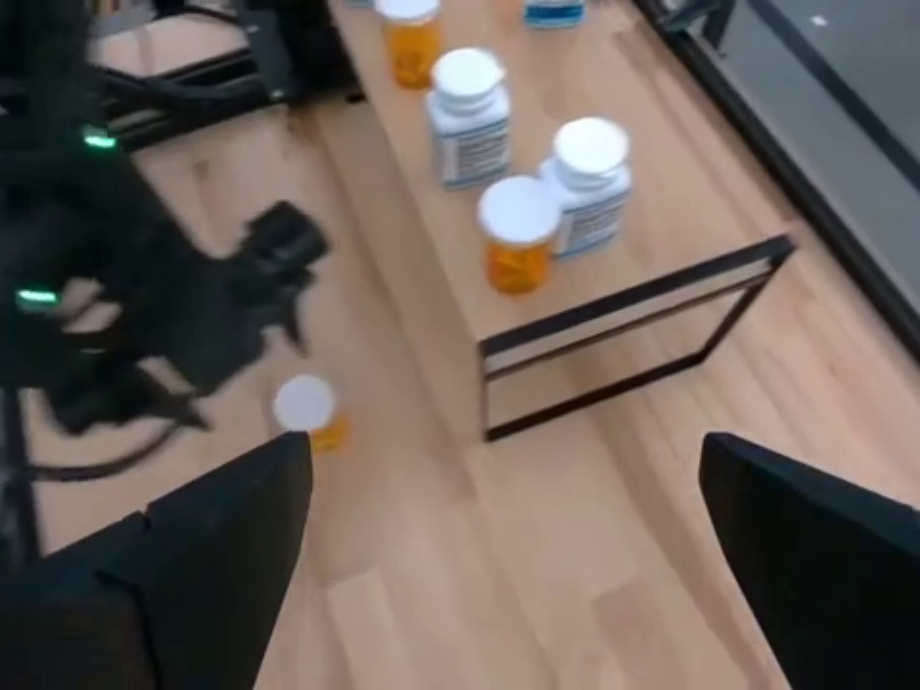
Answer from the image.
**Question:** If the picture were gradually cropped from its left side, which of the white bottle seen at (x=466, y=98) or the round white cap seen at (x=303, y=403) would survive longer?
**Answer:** the white bottle

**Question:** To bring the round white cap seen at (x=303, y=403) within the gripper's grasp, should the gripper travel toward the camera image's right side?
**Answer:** no

